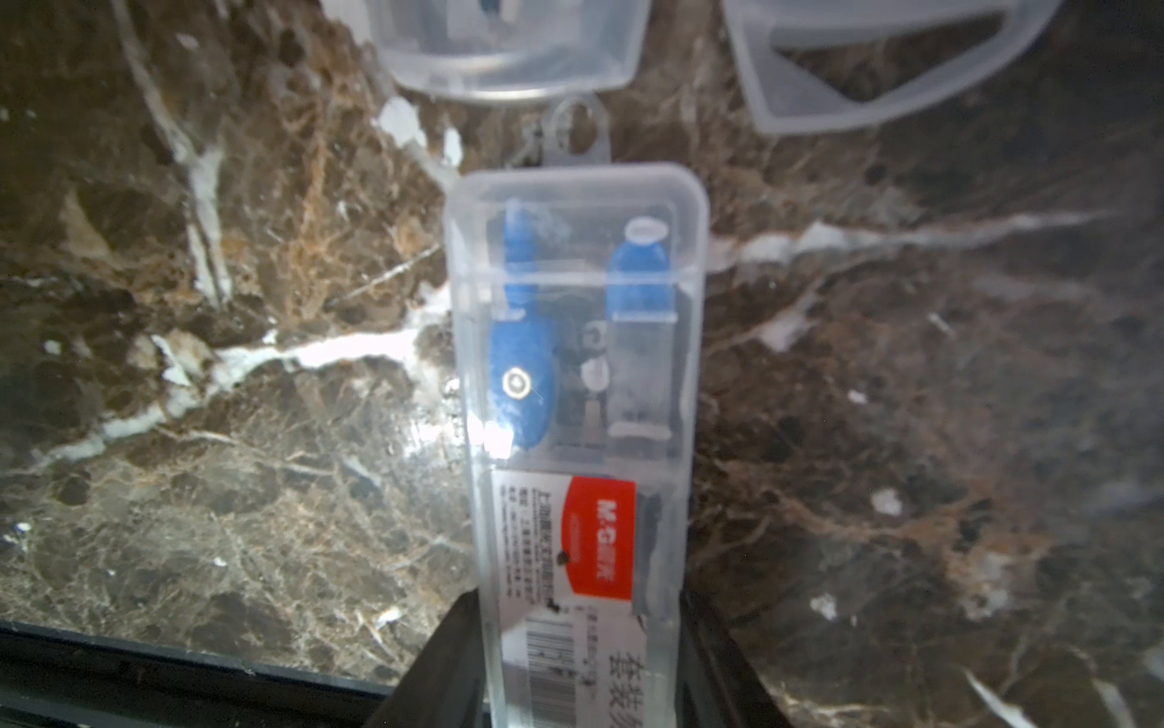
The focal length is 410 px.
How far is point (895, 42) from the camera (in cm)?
6.1
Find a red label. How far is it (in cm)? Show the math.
Location: (600, 502)
Edge pixels: (595, 596), (600, 478)
Span in pixels = √((600 − 595)² + (596 − 478)²) = 118 px
Physical span ≈ 2.2 cm
Distance from the camera = focal length × physical span ÷ span in pixels = 410 × 2.2 ÷ 118 = 7.6 cm
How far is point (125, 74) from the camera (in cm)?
8.5
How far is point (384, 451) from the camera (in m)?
0.100
